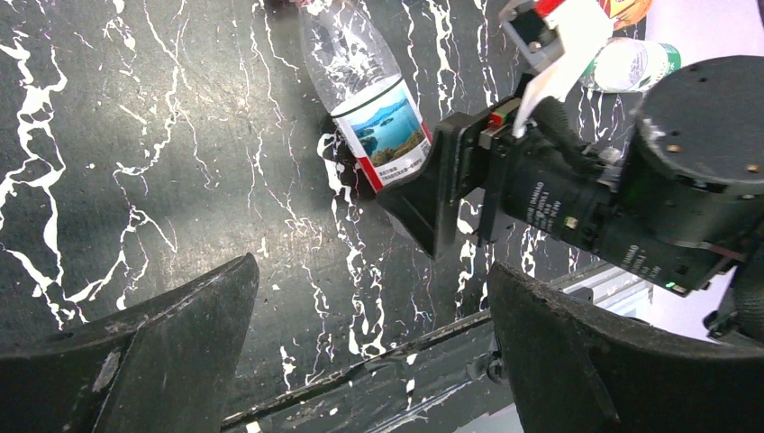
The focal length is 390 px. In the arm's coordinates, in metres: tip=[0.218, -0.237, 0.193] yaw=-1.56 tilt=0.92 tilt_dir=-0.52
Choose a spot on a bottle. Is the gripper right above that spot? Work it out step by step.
Bottle: pixel (351, 63)
Spot straight below the gripper: (245, 221)
Offset right in the image: about 0.091 m
Offset up in the image: about 0.127 m
Image right, in the arm's axes = (cos(yaw), sin(yaw)) = (cos(-1.56), sin(-1.56)) = (0.011, -1.000)
Image up, in the arm's axes = (-sin(yaw), cos(yaw)) = (1.000, 0.011)
Move = offset right * image right + offset up * image up = 0.091 * (0.011, -1.000) + 0.127 * (1.000, 0.011) = (0.128, -0.090) m
Goal = tip + move = (0.218, -0.237) + (0.128, -0.090) = (0.346, -0.327) m
Distance to move = sqrt(0.128^2 + (-0.090)^2) = 0.156 m
Lined up (within 0.02 m)? 0.156 >= 0.02, so no
